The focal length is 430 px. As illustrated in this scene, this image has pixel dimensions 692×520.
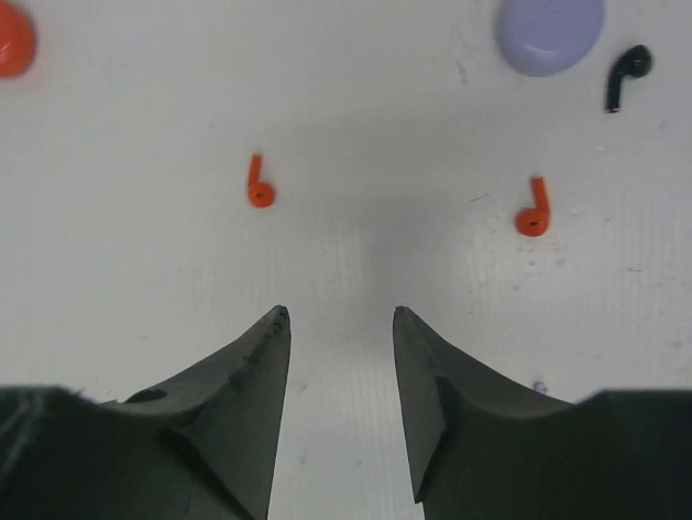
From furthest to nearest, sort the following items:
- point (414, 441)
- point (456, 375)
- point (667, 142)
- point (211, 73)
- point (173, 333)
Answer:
point (173, 333) > point (211, 73) > point (667, 142) > point (414, 441) > point (456, 375)

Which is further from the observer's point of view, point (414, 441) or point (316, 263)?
point (316, 263)

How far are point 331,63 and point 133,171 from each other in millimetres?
144

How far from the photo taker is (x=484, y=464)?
0.185 feet

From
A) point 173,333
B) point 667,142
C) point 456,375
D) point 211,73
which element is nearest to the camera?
point 456,375

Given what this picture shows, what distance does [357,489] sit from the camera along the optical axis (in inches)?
10.64

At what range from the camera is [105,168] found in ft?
0.92

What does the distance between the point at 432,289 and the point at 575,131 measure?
0.378 ft

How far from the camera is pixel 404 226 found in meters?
0.25

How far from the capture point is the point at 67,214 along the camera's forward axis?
0.29 meters

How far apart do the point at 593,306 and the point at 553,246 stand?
4.0cm

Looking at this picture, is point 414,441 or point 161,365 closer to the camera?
point 414,441

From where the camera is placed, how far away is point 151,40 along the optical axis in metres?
0.27

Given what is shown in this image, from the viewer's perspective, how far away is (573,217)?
234 millimetres

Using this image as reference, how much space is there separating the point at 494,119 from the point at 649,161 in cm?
8.4

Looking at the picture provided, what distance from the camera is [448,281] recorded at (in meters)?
0.25

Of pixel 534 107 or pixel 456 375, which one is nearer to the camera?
pixel 456 375

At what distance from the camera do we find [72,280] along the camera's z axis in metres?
0.29

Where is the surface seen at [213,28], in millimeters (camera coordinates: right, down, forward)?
(-80, -141, 259)

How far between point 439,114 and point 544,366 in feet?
0.51

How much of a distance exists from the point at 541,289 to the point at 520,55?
0.410 ft

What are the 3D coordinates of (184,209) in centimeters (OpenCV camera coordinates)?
(-10.3, -3.2, 27.3)

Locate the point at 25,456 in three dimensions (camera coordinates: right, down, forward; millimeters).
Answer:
(-24, 15, 31)
